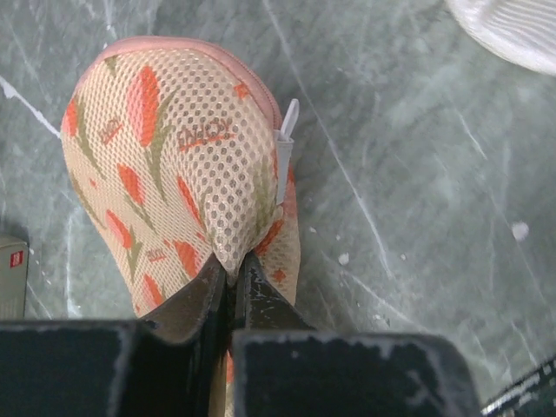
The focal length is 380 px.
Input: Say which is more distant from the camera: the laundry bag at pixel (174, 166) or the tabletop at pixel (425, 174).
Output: Farther: the tabletop
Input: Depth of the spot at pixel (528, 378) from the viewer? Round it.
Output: Depth: 25cm.
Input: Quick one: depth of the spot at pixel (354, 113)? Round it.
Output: It's about 24cm away.
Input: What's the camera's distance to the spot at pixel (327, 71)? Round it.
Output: Roughly 24cm from the viewpoint.
